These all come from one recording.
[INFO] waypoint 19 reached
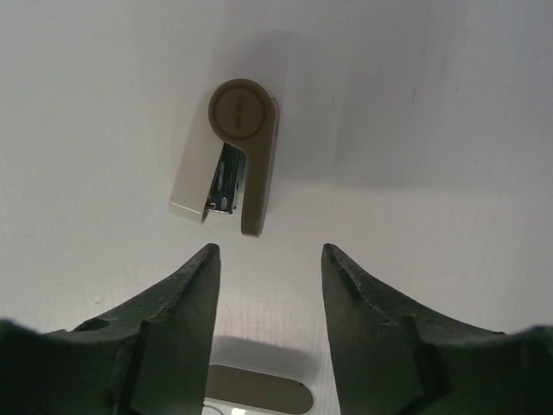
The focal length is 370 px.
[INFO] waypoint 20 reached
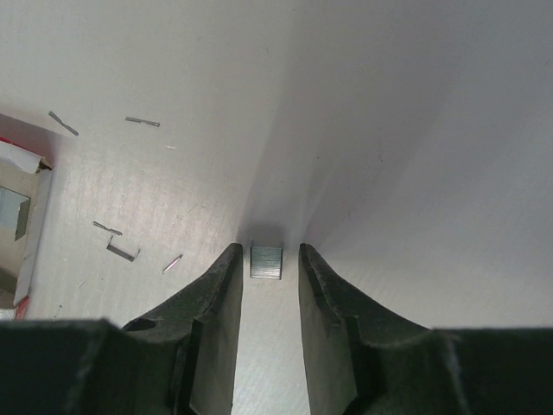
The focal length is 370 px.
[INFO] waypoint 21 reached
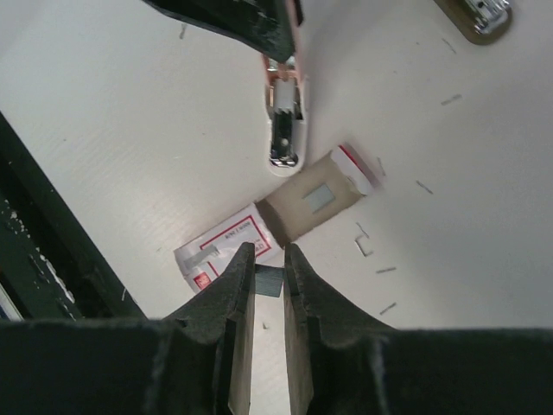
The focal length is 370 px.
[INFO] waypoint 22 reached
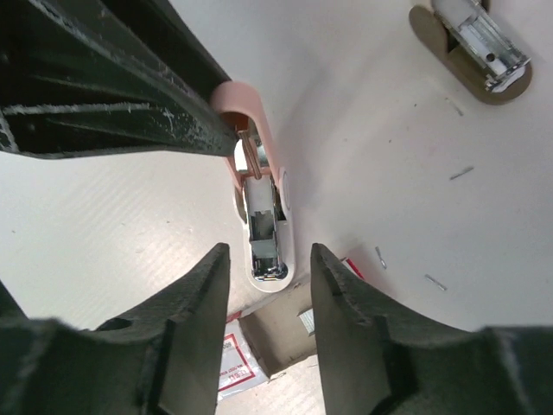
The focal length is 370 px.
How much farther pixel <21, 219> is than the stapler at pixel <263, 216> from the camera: 6 cm.
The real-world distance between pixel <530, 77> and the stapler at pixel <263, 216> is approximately 14 cm.
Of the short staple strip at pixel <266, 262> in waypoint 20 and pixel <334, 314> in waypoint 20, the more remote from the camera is the short staple strip at pixel <266, 262> in waypoint 20.
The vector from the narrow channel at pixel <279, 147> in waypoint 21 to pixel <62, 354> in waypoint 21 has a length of 22 cm.
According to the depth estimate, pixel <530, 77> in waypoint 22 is 18 cm from the camera.
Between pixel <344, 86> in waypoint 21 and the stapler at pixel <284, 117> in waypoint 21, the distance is 5 cm.
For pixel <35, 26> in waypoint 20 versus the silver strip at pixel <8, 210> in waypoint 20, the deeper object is the silver strip at pixel <8, 210> in waypoint 20.
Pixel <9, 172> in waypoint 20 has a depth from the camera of 14 cm.
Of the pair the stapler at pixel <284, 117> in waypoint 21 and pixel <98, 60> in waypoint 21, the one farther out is pixel <98, 60> in waypoint 21.
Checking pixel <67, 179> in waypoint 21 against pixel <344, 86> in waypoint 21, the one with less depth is pixel <344, 86> in waypoint 21.
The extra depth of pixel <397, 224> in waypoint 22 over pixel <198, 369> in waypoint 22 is 12 cm.
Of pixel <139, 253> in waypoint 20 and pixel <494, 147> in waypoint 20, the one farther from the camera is pixel <139, 253> in waypoint 20.
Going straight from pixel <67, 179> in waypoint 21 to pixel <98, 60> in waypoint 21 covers 10 cm.
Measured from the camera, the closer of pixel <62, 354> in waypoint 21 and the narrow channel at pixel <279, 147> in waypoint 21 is pixel <62, 354> in waypoint 21.
